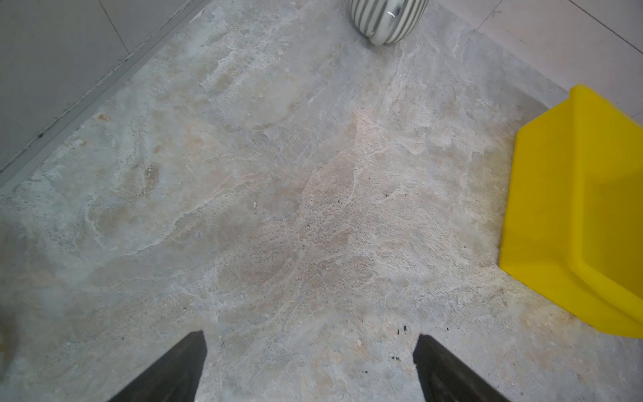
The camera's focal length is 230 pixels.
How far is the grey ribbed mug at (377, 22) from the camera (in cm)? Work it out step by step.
True size ≈ 8.0 cm
Edge pixels: (354, 22), (417, 22)
Size in pixels = 417 − 354 = 63 px
Distance = focal length × true size ÷ size in pixels = 230 × 8.0 ÷ 63 = 29.2 cm
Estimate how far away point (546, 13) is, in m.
0.362
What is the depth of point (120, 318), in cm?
16.8
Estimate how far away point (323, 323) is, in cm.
20.0
